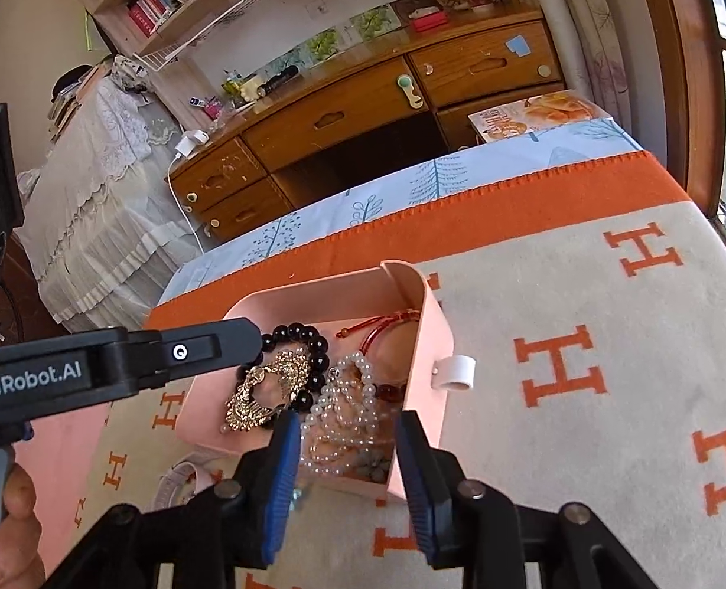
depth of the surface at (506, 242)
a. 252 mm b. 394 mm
a
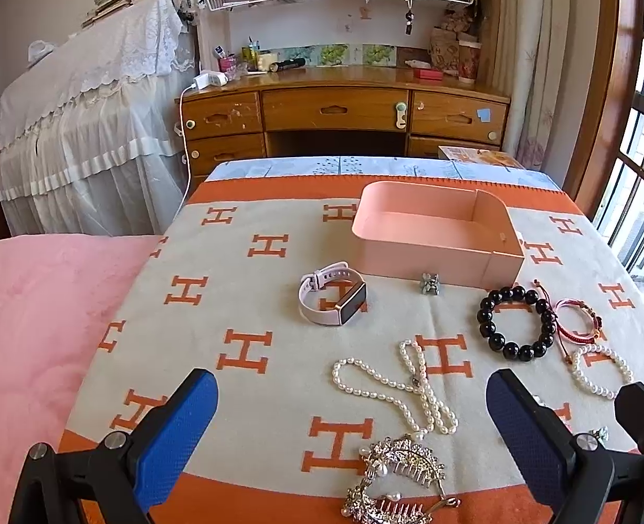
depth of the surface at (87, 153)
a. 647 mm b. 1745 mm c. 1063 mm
c
